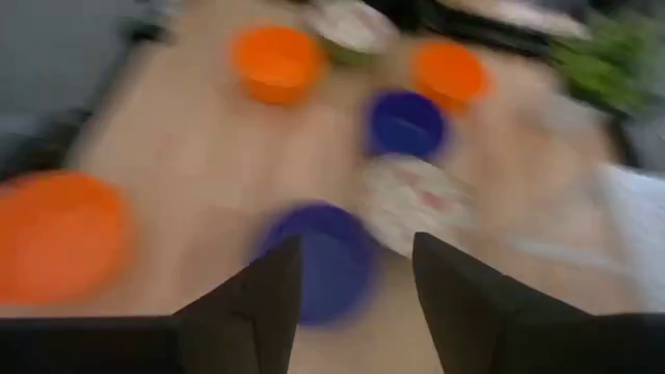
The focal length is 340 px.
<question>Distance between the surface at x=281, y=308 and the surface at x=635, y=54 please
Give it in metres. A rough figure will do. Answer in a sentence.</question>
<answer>Taking depth into account, the surface at x=281, y=308 and the surface at x=635, y=54 are 0.54 m apart.</answer>
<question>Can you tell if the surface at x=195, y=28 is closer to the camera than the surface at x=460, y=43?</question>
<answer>Yes.</answer>
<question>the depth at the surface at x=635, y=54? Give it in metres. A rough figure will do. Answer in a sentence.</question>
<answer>The camera sees the surface at x=635, y=54 at a depth of 0.41 m.</answer>
